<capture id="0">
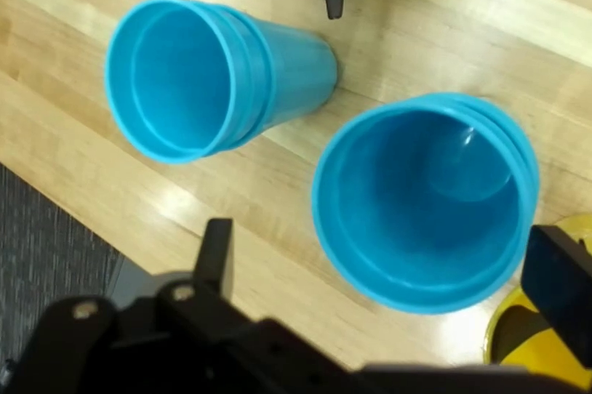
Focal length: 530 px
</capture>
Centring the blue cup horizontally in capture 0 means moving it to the left.
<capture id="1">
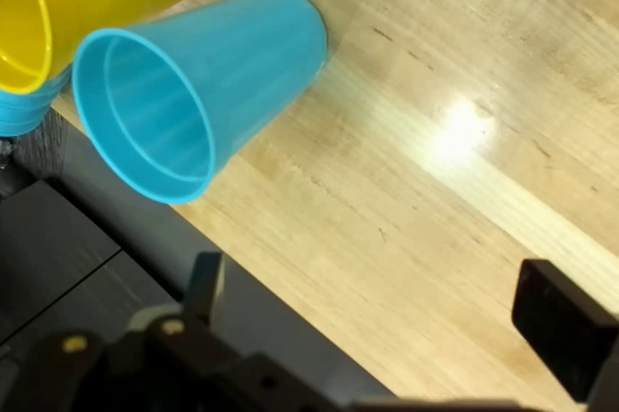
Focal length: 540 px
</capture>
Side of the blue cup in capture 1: left.
